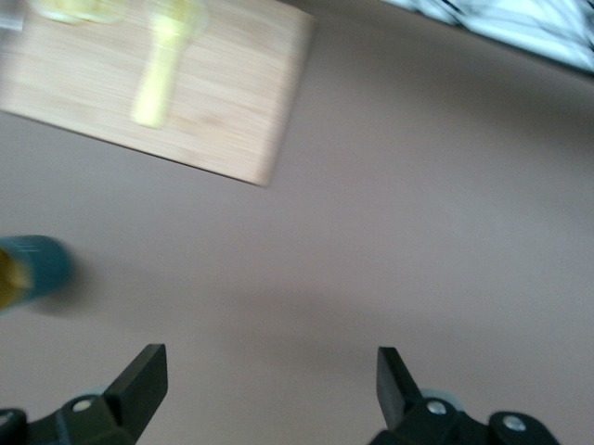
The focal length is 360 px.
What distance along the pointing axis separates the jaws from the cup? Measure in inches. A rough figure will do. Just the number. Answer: 10
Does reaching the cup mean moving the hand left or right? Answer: left
